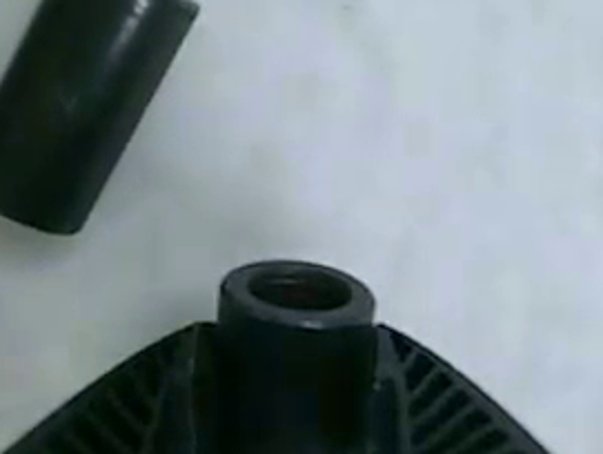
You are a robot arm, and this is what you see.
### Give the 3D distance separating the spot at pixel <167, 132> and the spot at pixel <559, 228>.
Around 5.7 cm

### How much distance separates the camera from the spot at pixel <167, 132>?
Around 13.9 cm

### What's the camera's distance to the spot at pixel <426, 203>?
Around 14.2 cm

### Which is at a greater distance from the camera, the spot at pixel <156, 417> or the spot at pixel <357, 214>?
The spot at pixel <357, 214>

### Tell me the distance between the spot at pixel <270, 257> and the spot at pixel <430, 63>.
Around 3.5 cm

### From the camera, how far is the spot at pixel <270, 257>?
Around 14.3 cm

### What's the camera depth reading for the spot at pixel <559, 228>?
Around 14.3 cm

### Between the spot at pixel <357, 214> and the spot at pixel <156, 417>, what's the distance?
Around 4.6 cm

